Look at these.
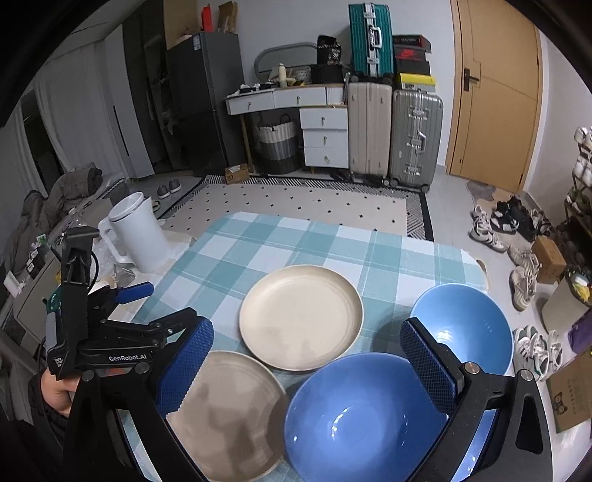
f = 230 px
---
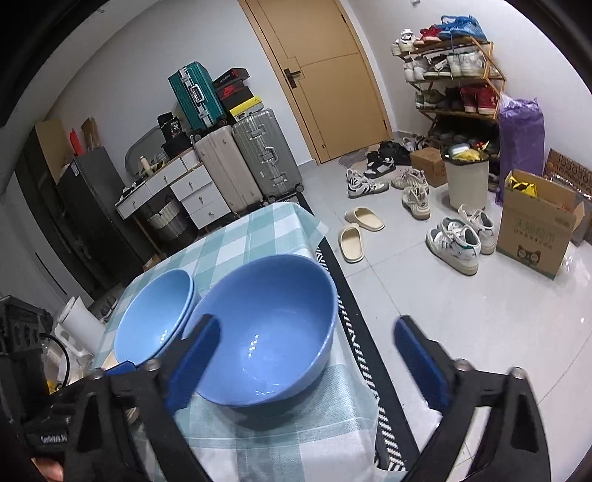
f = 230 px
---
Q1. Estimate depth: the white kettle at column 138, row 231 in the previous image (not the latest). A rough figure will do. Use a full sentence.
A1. From where the picture was taken, the white kettle at column 138, row 231 in the previous image (not the latest) is about 2 feet away.

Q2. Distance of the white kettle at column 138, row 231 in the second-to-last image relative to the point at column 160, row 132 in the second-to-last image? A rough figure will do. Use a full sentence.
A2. The point at column 160, row 132 in the second-to-last image and the white kettle at column 138, row 231 in the second-to-last image sit about 9 feet from each other.

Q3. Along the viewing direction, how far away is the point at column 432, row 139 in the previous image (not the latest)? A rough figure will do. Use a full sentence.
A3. In camera coordinates, the point at column 432, row 139 in the previous image (not the latest) has a depth of 5 feet.

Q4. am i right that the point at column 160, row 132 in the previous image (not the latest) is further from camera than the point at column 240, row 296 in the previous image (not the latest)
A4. Yes.

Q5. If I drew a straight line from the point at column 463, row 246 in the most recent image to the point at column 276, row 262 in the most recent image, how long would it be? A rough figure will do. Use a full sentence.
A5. The Euclidean distance from the point at column 463, row 246 in the most recent image to the point at column 276, row 262 in the most recent image measures 3 feet.

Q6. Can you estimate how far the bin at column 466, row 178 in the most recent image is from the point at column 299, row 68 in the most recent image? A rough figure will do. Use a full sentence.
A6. distance from the point at column 299, row 68 in the most recent image to the bin at column 466, row 178 in the most recent image is roughly 8 feet

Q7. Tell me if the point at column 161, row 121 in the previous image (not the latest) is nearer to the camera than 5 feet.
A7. No.

